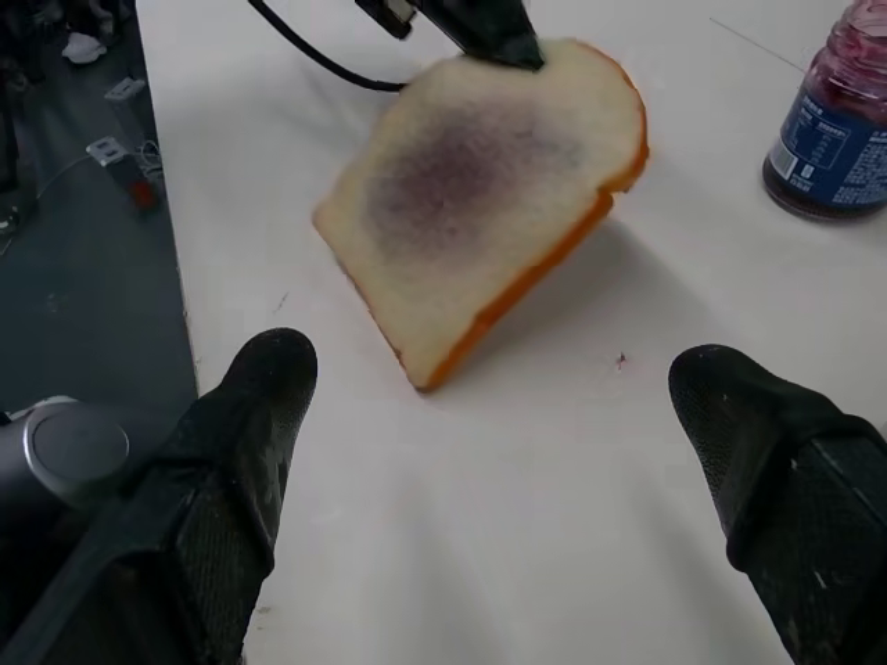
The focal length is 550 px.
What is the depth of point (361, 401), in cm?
21.8
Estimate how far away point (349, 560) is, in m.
0.18
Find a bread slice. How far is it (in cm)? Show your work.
Location: (494, 165)
Endpoints: (363, 296), (601, 54)
Span in the image = sqrt((601 - 363)**2 + (296 - 54)**2) = 339 px
True span ~ 13.3 cm
Depth = focal length * true span / span in the image = 550 * 13.3 / 339 = 21.6 cm
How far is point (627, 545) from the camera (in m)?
0.18
